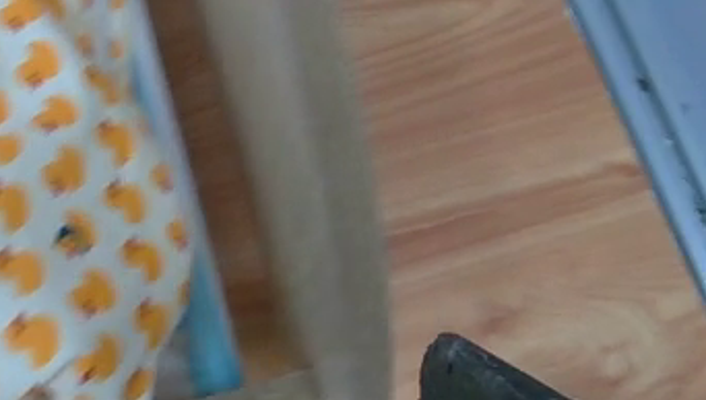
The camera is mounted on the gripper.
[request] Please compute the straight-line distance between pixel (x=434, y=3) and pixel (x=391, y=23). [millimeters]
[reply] 27 mm.
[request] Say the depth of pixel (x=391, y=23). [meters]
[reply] 0.491 m.
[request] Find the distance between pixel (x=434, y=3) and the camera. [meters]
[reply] 0.497 m.
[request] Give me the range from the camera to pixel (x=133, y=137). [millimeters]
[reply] 298 mm.
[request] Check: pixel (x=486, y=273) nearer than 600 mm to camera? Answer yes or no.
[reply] Yes.
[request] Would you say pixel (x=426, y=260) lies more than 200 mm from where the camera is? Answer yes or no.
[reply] Yes.
